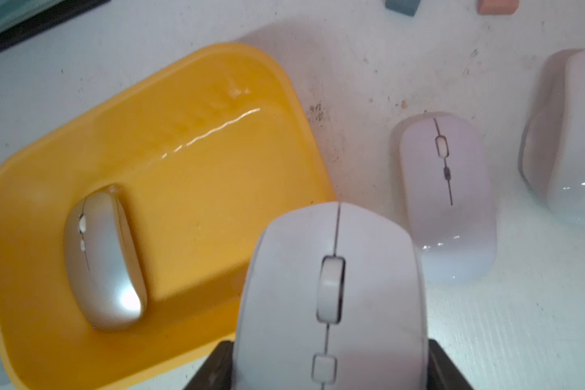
**gripper aperture needed for the grey mouse at pixel (x=101, y=258)? No need to be exact. Tell me briefly.**
Close to 6 centimeters.

**how long is the grey mouse at pixel (x=101, y=258) actually, not in the image
No need to be exact. Tell me briefly.**
11 centimeters end to end.

**What distance is there between the white mouse at pixel (x=332, y=346) and the grey mouse at pixel (x=101, y=258)? No need to be exact. Tell me briefly.**
Close to 24 centimeters.

**Please tell me the depth of the white mouse at pixel (x=332, y=346) as seen from the camera. No need to be exact. Tell me briefly.**
Approximately 7 centimeters.

**How far away from the viewer does the grey mouse at pixel (x=101, y=258) sit? No need to be exact. Tell me briefly.**
Estimated at 22 centimeters.

